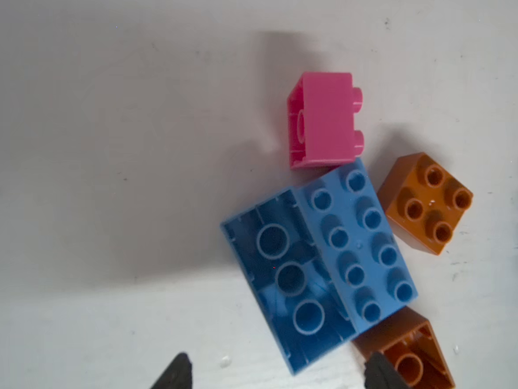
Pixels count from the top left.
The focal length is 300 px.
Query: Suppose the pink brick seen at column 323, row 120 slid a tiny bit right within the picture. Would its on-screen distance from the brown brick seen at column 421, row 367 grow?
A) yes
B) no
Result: B
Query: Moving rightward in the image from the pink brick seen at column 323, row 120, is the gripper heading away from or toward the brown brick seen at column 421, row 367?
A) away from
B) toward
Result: B
